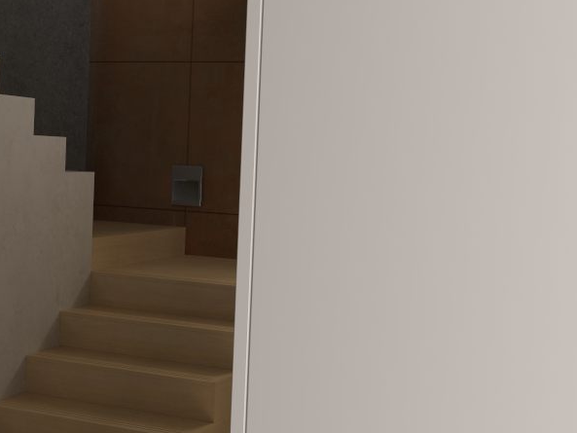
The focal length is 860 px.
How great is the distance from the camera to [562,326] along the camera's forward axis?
90cm

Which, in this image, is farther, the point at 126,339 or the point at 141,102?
the point at 141,102

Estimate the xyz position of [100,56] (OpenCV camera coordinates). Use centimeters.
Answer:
(-127, -108, 588)

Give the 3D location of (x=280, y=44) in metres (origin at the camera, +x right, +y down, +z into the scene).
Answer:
(-0.01, -0.20, 1.01)

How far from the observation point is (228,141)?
553 centimetres

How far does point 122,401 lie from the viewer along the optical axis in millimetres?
4133

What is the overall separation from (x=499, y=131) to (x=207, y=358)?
3456 millimetres

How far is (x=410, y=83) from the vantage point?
3.13ft

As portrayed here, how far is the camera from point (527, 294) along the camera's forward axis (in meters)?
0.91

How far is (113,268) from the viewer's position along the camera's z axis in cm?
493

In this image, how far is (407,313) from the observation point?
0.97 m

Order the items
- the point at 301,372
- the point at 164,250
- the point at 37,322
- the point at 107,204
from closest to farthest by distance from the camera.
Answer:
1. the point at 301,372
2. the point at 37,322
3. the point at 164,250
4. the point at 107,204

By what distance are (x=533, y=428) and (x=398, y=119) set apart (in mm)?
365

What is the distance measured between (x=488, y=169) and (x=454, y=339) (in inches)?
7.5

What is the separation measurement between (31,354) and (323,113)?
3.69m

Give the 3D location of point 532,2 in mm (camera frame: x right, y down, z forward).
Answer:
(259, -227, 896)

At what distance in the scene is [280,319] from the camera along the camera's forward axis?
103cm

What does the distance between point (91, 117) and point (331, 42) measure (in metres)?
5.15

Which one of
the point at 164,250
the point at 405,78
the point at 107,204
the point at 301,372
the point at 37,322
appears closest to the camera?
the point at 405,78

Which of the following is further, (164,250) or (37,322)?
(164,250)

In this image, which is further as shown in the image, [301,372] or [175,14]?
[175,14]

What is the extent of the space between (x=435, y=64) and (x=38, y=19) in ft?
16.1

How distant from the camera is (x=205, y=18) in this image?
555 cm
